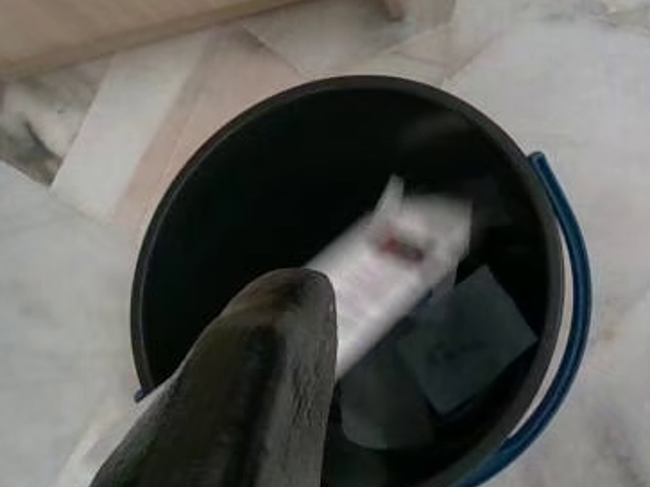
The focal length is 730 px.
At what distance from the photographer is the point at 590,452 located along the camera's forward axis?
2.061 feet

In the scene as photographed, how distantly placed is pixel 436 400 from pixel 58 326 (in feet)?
1.55

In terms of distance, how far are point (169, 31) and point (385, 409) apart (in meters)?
0.53

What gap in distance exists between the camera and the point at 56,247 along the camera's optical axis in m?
0.93

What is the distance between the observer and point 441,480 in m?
0.41

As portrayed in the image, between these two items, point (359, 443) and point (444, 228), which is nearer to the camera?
point (444, 228)

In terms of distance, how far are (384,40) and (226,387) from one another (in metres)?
0.81

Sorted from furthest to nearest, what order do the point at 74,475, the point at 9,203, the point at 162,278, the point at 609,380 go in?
the point at 9,203, the point at 74,475, the point at 609,380, the point at 162,278

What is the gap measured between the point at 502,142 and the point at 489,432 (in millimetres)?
181

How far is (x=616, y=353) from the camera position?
0.64 metres

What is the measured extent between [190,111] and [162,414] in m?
0.87

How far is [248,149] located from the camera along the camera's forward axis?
0.55 meters

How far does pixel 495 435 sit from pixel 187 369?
0.36 metres

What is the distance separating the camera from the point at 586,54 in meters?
0.75

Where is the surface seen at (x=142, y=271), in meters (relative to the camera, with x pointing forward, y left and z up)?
(0.522, 0.124, -0.020)

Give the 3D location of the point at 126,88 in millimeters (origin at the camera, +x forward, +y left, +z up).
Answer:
(954, 247, 194)

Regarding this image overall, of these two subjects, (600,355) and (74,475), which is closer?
(600,355)

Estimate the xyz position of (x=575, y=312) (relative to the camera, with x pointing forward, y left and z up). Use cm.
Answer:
(48.6, -17.3, -4.8)

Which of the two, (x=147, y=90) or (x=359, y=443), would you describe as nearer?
(x=359, y=443)

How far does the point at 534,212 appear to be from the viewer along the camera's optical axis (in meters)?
0.45

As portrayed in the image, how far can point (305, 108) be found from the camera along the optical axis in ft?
1.73

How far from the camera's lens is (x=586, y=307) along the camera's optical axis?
0.48 m

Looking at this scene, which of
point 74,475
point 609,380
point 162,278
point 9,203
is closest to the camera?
point 162,278
